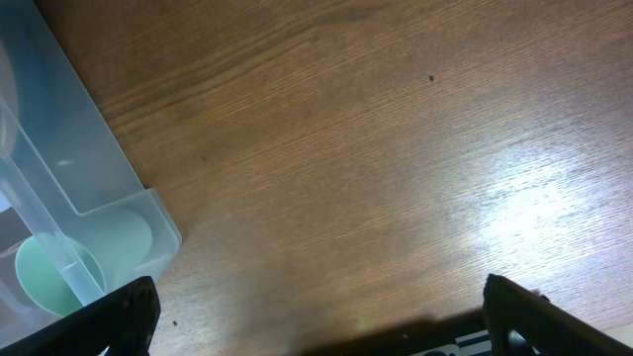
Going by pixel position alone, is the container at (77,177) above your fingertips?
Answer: Yes.
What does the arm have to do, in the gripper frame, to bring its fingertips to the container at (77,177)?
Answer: Left: 0.246 meters, then down: 0.066 meters, then forward: 0.226 meters.
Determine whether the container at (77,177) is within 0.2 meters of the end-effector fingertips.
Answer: No.
